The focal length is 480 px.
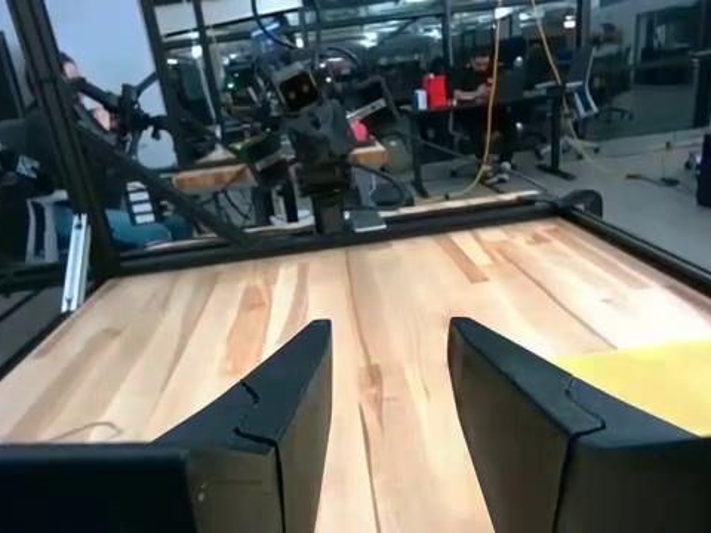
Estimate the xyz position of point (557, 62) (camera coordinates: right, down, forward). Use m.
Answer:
(1.830, -1.841, 4.332)

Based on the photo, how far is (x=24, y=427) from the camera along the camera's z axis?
409 millimetres

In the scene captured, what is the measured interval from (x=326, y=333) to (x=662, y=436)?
61 mm

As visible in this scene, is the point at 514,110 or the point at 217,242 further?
the point at 514,110

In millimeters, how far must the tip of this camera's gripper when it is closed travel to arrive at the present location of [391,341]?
370

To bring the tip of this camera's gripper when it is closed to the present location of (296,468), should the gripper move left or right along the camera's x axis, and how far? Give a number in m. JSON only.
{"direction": "left", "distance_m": 0.019}

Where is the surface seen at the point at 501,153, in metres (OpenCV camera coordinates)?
(1.372, -1.065, 4.529)

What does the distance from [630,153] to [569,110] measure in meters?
0.731

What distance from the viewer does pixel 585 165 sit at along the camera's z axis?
4.588 m

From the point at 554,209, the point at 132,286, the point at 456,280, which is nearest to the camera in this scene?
the point at 456,280

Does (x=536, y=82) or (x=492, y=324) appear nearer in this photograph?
(x=492, y=324)

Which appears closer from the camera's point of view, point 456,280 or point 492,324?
point 492,324

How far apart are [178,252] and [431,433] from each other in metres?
0.596

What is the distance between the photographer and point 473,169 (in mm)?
4516

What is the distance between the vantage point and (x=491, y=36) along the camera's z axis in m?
4.266

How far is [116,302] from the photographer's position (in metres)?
0.653

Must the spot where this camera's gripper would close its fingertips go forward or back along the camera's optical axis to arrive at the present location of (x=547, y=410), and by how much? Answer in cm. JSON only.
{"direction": "back", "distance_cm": 4.1}

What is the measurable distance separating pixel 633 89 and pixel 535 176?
52.69 inches

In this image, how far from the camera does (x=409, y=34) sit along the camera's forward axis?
4.302m

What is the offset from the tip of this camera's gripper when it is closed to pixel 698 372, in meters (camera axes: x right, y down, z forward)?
(0.199, 0.046, 0.183)

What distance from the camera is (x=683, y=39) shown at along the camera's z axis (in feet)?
14.398

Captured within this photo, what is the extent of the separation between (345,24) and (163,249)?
4.099 m

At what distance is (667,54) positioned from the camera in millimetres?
4432

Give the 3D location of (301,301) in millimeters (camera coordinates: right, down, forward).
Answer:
(-65, 42, 586)

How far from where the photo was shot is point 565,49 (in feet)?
14.136

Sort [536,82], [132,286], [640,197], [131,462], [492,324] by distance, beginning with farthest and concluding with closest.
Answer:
[536,82], [640,197], [132,286], [492,324], [131,462]

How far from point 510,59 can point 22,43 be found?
4.381 meters
